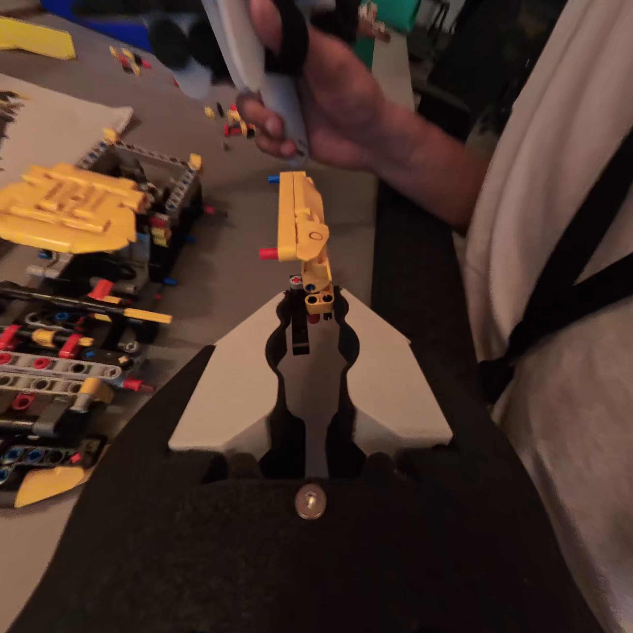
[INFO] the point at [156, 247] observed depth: 19.0 cm
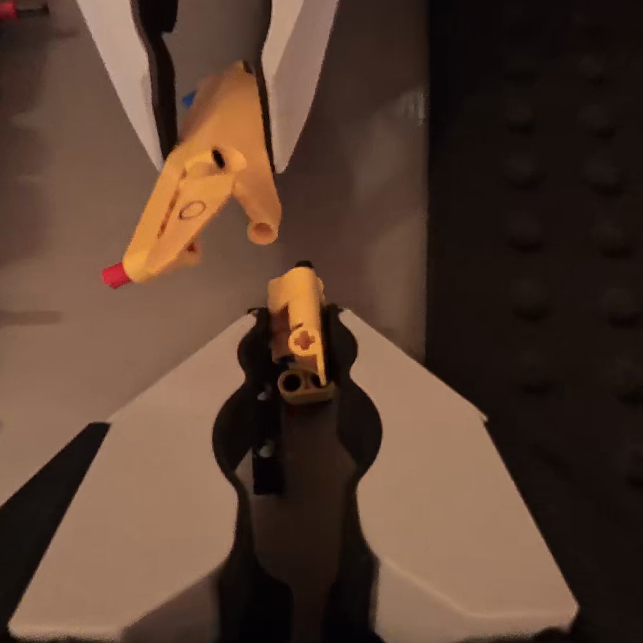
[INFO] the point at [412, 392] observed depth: 10.2 cm
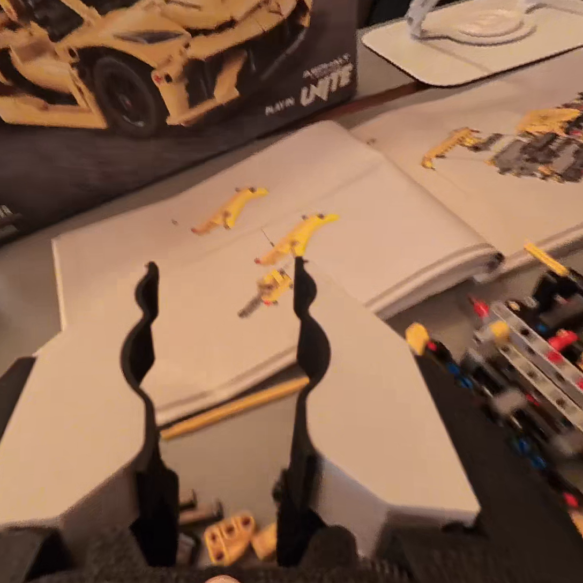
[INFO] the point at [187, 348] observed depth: 25.8 cm
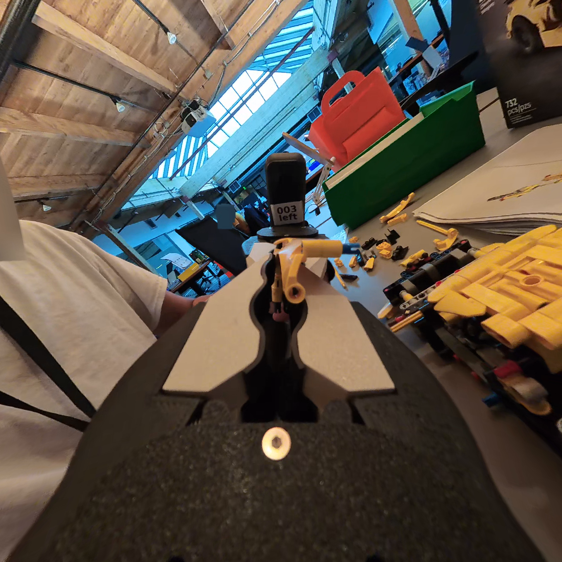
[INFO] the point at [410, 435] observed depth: 5.4 cm
